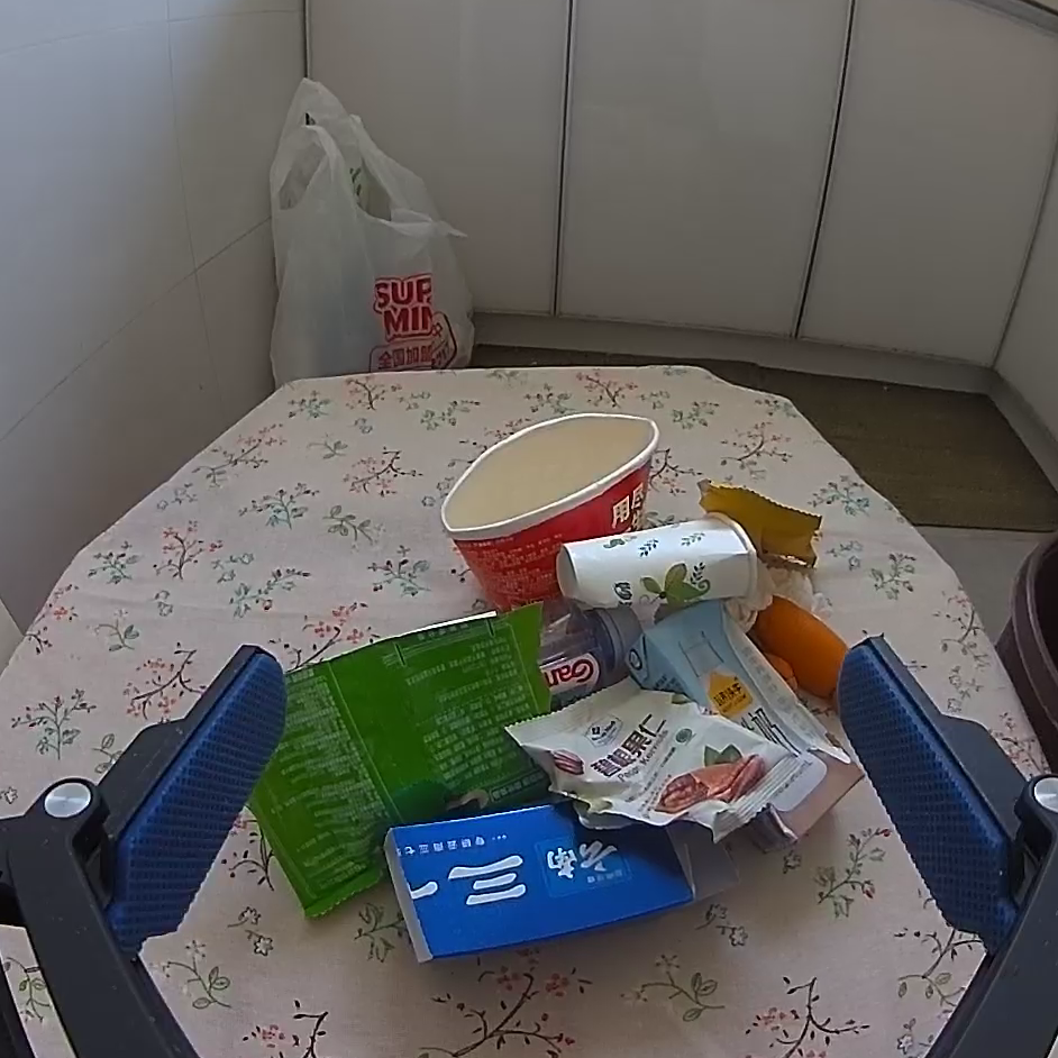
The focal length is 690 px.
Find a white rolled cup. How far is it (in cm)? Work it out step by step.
Location: (654, 577)
Endpoints: (561, 589), (757, 551)
Apparent size = sqrt((757 - 561)^2 + (589 - 551)^2) = 200 px
True size: about 9.2 cm
Distance from the camera = focal length * true size / apparent size = 690 * 9.2 / 200 = 31.7 cm
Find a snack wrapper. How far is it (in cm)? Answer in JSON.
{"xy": [666, 756], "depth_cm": 26.8}
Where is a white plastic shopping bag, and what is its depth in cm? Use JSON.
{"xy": [362, 257], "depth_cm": 86.5}
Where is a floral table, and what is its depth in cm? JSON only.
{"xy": [262, 528], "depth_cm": 44.0}
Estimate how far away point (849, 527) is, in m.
0.47
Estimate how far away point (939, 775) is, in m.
0.07
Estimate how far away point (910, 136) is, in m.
0.90
